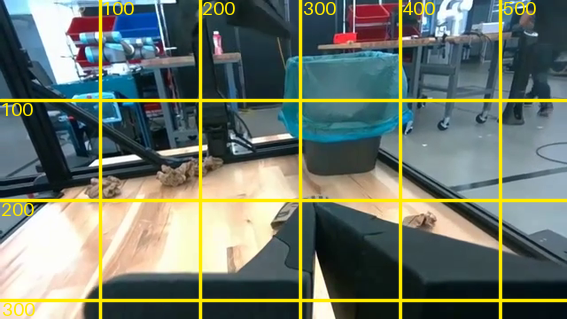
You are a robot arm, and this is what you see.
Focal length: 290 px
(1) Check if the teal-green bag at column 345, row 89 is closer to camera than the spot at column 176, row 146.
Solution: Yes.
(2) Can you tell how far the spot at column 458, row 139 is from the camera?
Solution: ~2.89 m.
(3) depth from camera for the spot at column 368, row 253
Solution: ~0.06 m.
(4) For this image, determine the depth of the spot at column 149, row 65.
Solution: ~2.44 m.
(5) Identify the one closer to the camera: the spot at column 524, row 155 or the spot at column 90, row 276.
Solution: The spot at column 90, row 276.
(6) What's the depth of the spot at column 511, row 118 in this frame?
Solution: ~3.22 m.
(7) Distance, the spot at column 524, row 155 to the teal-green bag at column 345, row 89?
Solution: ~2.72 m.
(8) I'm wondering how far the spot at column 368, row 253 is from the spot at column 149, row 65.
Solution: ~2.79 m.
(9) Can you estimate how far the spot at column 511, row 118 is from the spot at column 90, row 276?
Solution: ~4.06 m.
